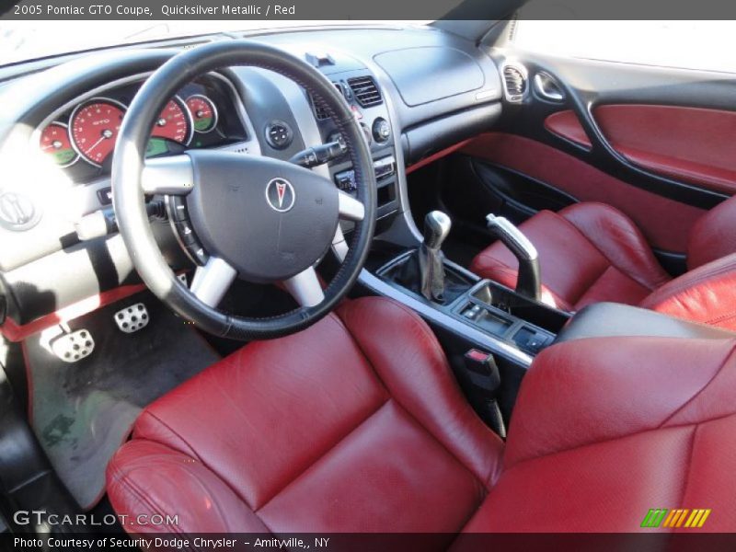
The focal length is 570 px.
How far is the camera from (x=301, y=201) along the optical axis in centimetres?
108

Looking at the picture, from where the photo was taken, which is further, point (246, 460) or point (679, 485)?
point (246, 460)

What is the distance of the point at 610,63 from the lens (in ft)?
7.39

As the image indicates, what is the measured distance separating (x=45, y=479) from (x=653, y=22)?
8.24 feet

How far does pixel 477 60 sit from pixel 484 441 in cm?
167

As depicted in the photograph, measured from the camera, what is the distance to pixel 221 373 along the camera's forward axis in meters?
1.17

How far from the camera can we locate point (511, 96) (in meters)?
2.38

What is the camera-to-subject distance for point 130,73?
3.54ft

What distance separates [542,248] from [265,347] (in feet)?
3.36

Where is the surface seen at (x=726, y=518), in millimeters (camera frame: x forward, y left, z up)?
(537, -336, -227)

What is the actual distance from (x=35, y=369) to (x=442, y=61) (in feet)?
5.58

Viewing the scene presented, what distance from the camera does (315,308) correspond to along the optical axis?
1.13 m

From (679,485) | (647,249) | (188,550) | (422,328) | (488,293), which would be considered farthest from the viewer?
(647,249)

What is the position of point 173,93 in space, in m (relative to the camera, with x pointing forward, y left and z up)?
(0.91, 0.31, 0.29)

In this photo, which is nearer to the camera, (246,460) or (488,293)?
(246,460)

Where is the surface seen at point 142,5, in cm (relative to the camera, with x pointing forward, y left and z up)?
(162, 64, 76)

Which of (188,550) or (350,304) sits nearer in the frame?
(188,550)

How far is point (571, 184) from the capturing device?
232cm

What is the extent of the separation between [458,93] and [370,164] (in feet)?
3.59

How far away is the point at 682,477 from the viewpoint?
604 millimetres

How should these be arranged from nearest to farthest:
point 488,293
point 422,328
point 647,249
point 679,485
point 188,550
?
point 679,485
point 188,550
point 422,328
point 488,293
point 647,249

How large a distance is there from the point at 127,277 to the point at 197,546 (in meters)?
0.66

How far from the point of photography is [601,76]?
225 cm
